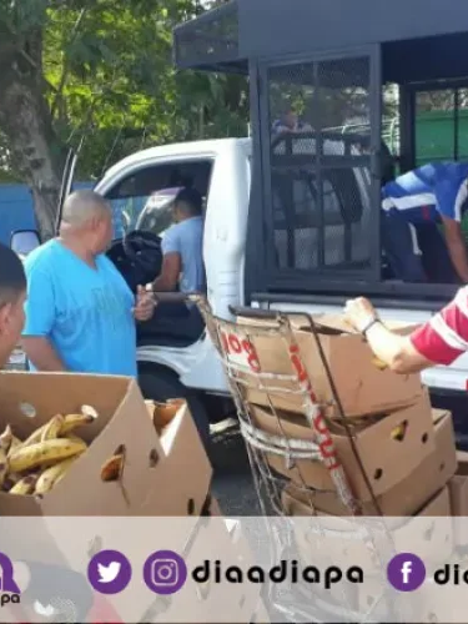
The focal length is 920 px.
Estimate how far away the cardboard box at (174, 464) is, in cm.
244.3
